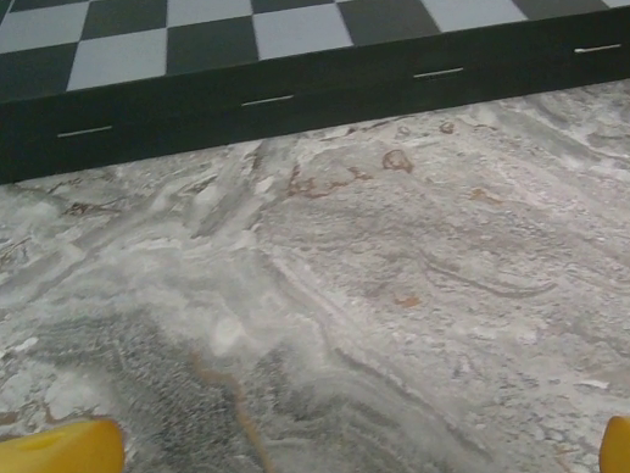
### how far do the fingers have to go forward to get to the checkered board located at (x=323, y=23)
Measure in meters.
0.173 m more.

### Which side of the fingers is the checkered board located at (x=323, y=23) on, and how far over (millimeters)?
Approximately 16 mm left.

